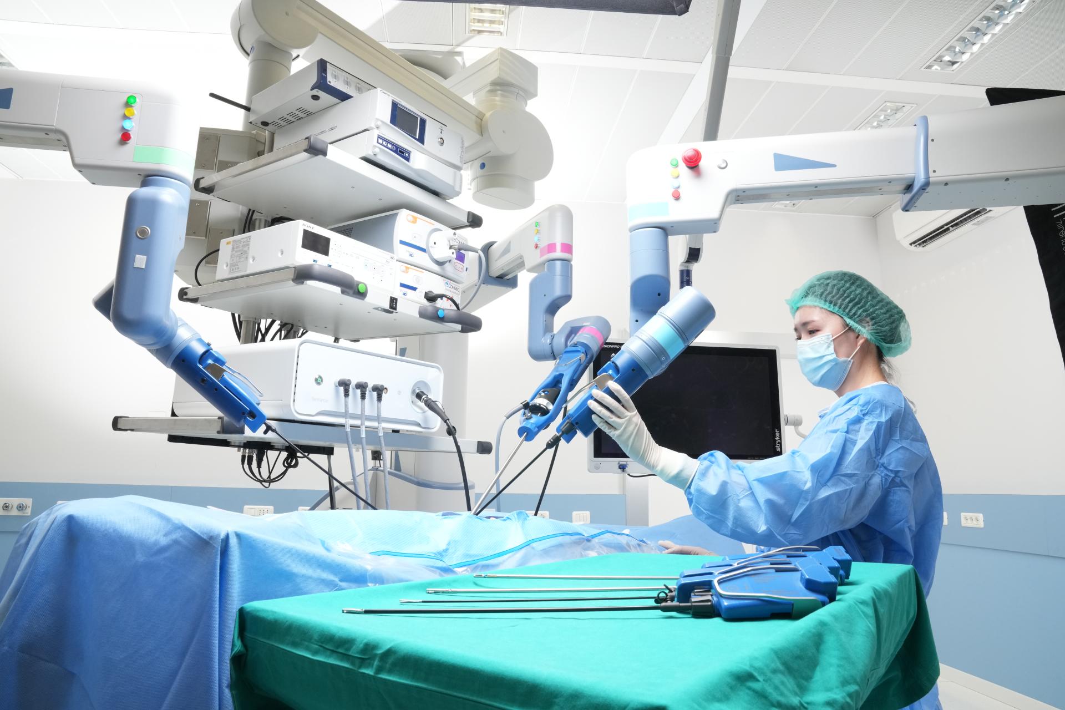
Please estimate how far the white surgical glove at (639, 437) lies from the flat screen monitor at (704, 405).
About 0.99 metres.
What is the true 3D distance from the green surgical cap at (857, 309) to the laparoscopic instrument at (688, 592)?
About 1.18 metres.
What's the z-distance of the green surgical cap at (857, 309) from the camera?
About 1.82 metres.
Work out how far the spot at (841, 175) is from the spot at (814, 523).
About 0.65 metres.
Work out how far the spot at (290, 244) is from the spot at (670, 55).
About 2.22 metres.
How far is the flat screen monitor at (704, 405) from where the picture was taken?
About 2.57 metres.
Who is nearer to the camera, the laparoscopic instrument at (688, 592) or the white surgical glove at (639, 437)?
The laparoscopic instrument.
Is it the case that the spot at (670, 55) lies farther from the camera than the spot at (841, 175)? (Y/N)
Y.
